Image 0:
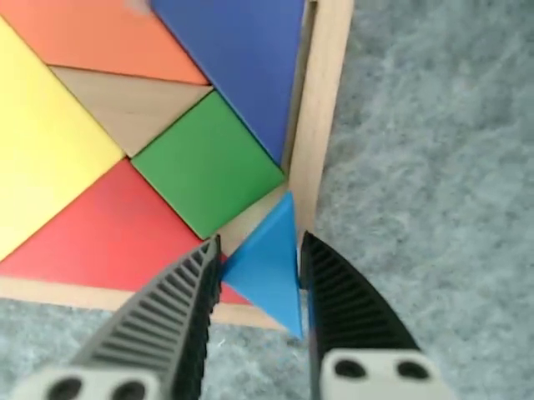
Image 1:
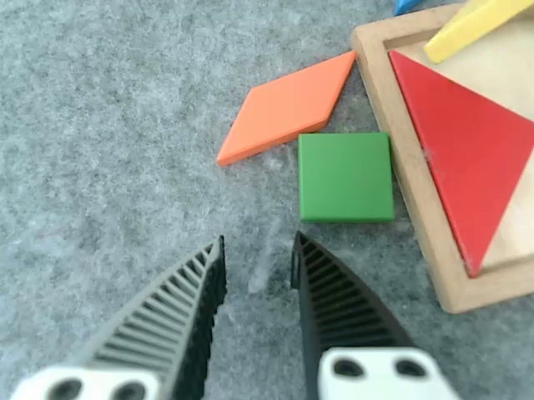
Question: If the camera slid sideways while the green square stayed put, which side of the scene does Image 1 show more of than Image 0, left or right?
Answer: Left.

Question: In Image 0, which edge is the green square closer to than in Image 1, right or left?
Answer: Left.

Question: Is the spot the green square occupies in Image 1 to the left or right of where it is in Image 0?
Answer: Right.

